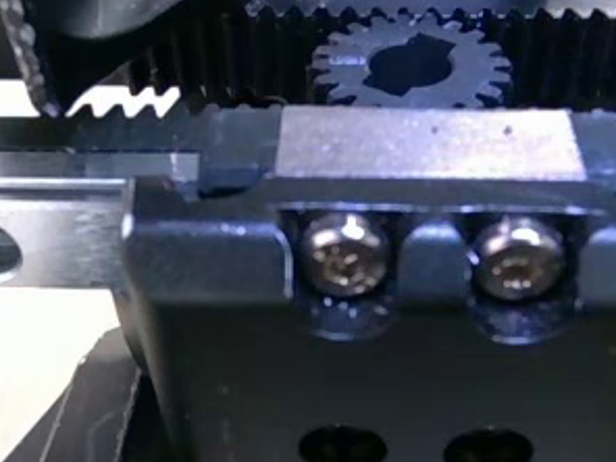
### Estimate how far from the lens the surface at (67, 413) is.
Approximately 0.068 m.

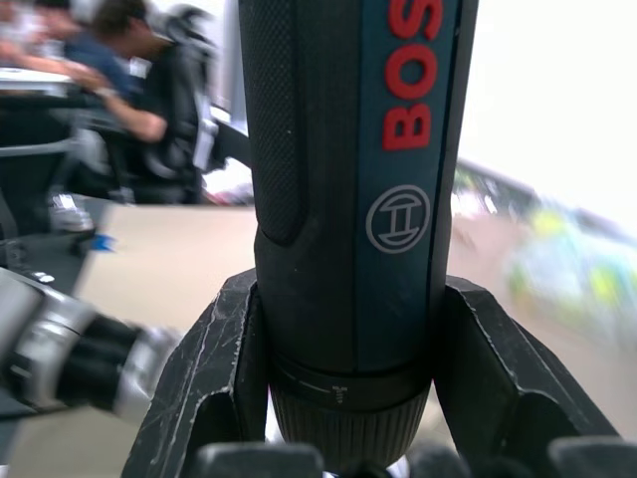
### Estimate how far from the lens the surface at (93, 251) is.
Approximately 0.479 m.

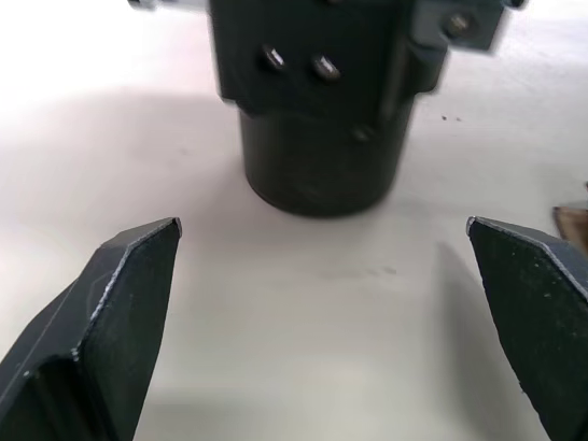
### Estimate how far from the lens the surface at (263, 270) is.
Approximately 0.103 m.

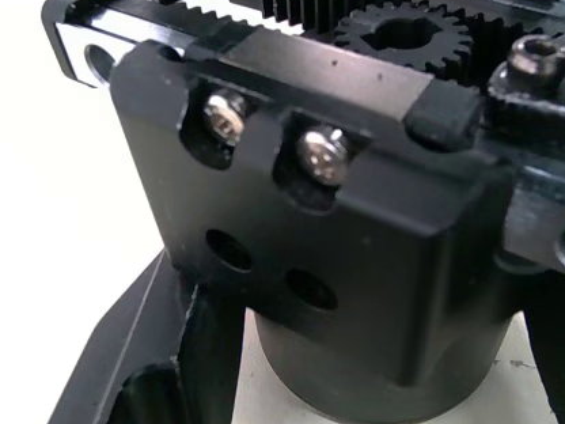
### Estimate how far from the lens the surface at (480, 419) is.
Approximately 0.089 m.

